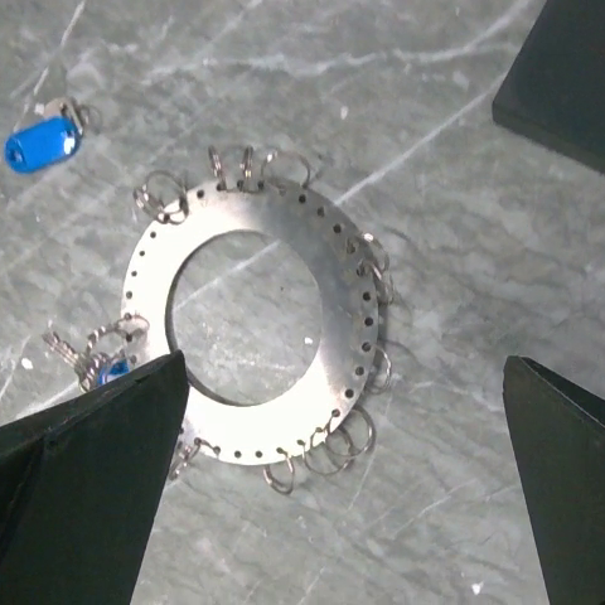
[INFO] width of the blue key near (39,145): 2 cm.
